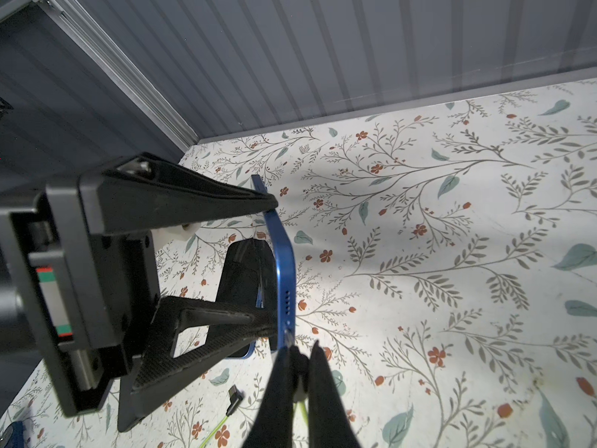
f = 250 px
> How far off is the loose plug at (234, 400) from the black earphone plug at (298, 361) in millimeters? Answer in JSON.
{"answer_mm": 223}
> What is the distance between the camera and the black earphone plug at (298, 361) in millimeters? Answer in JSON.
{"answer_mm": 87}
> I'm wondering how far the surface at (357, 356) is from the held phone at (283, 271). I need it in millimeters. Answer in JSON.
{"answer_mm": 172}
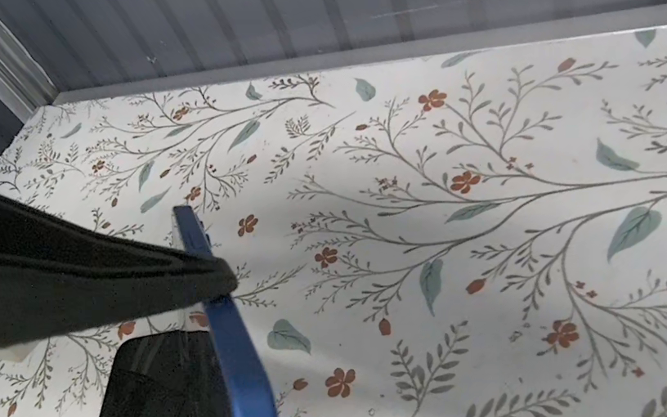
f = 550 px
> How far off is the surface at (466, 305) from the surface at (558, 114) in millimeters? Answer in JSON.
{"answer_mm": 126}
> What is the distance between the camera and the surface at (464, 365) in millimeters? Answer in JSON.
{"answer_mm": 262}
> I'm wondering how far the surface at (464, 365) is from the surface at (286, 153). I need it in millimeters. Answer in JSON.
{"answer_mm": 213}
